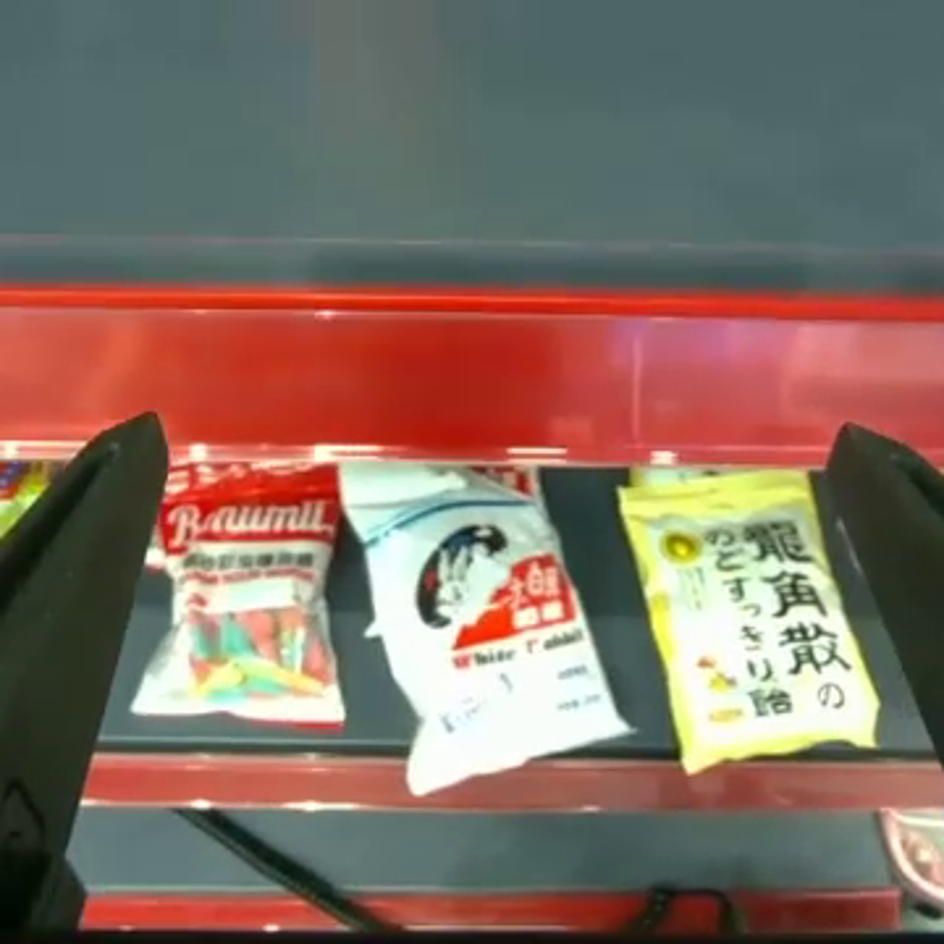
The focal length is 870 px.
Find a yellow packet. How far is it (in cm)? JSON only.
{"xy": [769, 683], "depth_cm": 52.3}
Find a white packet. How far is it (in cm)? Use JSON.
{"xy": [483, 633], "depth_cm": 51.5}
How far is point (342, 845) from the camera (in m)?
0.84
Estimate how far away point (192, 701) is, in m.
0.52
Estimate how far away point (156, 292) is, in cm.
17.5
